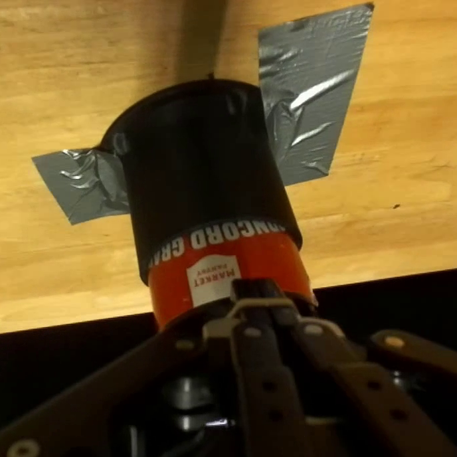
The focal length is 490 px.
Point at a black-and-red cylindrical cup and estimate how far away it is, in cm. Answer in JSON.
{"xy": [214, 196], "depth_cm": 20.9}
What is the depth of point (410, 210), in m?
0.384
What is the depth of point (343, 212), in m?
0.368
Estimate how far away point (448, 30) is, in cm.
22.4
